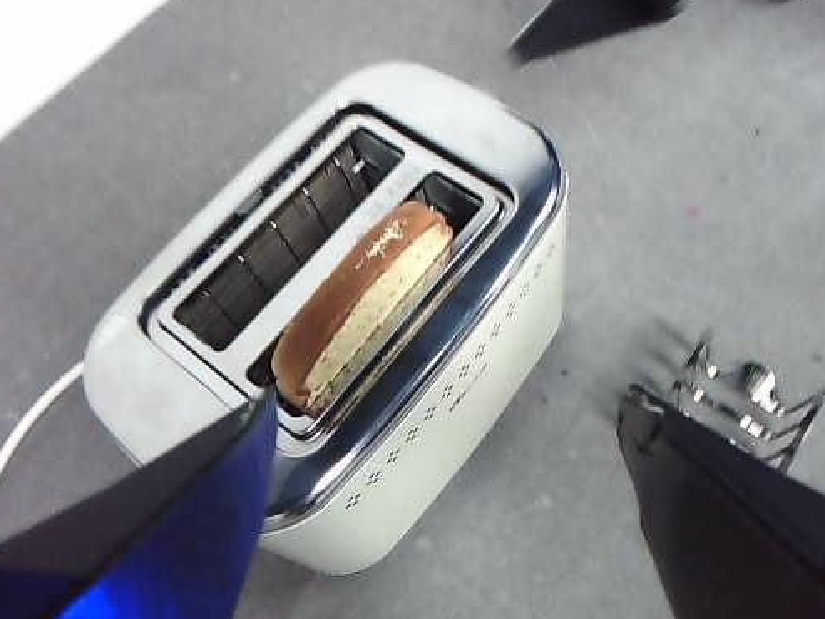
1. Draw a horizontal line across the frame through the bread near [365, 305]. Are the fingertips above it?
No.
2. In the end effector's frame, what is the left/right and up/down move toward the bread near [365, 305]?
The gripper should go 3.6 centimetres to the left and 5.8 centimetres down.
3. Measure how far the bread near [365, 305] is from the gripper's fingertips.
My estimate: 19.0 centimetres.
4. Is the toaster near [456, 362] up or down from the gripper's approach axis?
The gripper should go down.
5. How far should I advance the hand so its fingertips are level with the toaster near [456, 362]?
20.3 centimetres from the fingertips.
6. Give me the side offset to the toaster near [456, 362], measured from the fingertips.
Probably 0.2 centimetres to the right.
